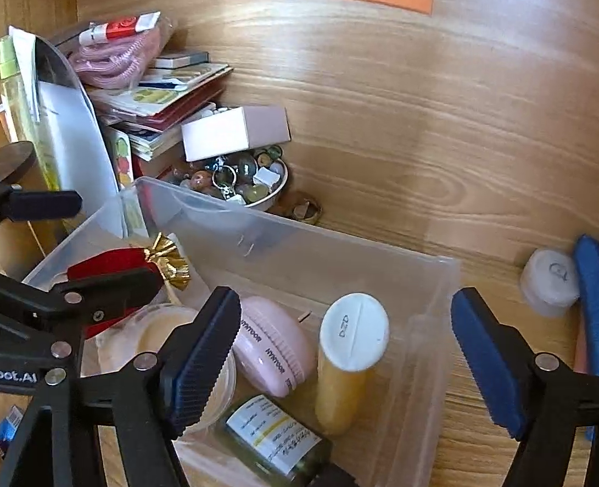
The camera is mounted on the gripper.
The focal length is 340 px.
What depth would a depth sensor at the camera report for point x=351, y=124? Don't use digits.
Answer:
twenty-nine centimetres
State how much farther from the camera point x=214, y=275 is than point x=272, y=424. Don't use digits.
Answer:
thirteen centimetres
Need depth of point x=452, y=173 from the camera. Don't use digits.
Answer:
twenty-seven centimetres
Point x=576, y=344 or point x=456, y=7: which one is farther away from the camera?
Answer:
point x=576, y=344
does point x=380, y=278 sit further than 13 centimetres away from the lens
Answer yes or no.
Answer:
yes
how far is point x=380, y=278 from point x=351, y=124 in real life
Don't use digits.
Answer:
fourteen centimetres
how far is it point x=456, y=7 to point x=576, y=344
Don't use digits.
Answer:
thirty centimetres
